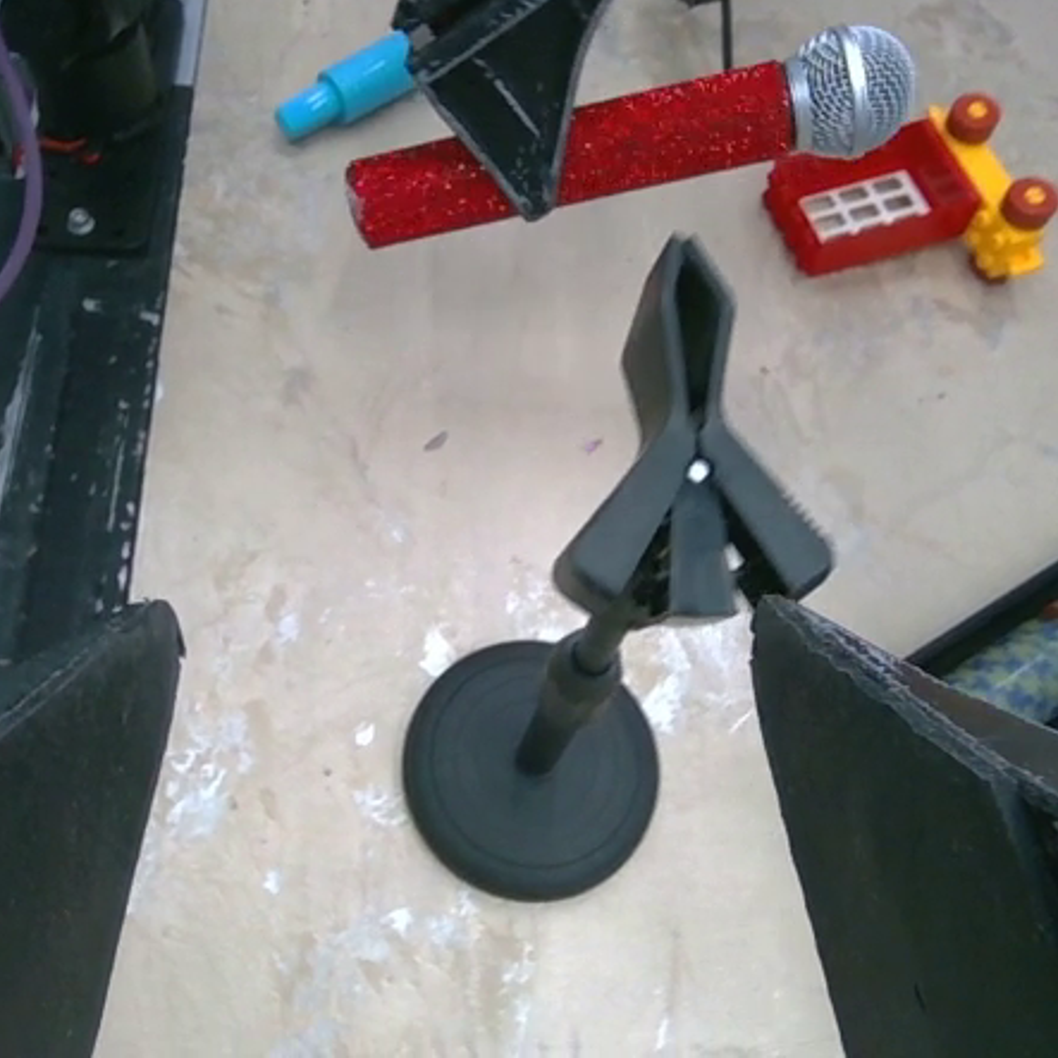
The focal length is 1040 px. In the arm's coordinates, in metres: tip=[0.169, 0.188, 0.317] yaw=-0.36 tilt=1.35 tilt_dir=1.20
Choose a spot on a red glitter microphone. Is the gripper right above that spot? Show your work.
Red glitter microphone: pixel (820, 103)
Where the gripper would land: (398, 960)
Gap right in the picture ≈ 0.151 m
Gap up in the picture ≈ 0.291 m
Picture right, in the arm's axes = (cos(yaw), sin(yaw)) = (cos(-0.36), sin(-0.36)) = (0.936, -0.352)
Picture up, in the arm's axes = (-sin(yaw), cos(yaw)) = (0.352, 0.936)
Move = gap right × picture right + gap up × picture up = 0.151 × (0.936, -0.352) + 0.291 × (0.352, 0.936) = (0.244, 0.219) m
Target = tip + move = (0.169, 0.188) + (0.244, 0.219) = (0.413, 0.407) m
Length of the move = √(0.244² + 0.219²) = 0.328 m
Lined up (within 0.02 m)? 0.328 ≥ 0.02, so no
